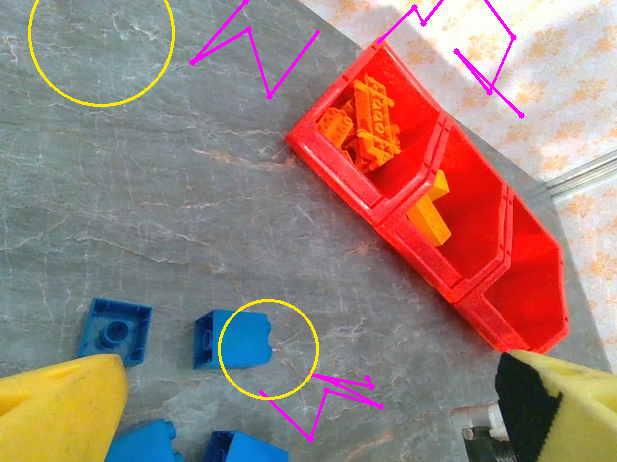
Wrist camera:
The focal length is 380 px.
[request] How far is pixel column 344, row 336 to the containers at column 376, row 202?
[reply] Close to 12.8 cm.
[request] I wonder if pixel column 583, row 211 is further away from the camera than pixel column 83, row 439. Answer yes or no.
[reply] Yes.
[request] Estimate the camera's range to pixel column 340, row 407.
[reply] Roughly 29.5 cm from the viewpoint.
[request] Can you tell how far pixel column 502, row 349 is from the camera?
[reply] Maybe 40.9 cm.
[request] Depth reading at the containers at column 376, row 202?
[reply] The containers at column 376, row 202 sits about 36.1 cm away.
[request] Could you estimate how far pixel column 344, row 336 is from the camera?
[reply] Approximately 32.5 cm.
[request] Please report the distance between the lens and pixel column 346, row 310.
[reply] Maybe 33.8 cm.
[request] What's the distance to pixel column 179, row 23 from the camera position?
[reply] Close to 35.6 cm.
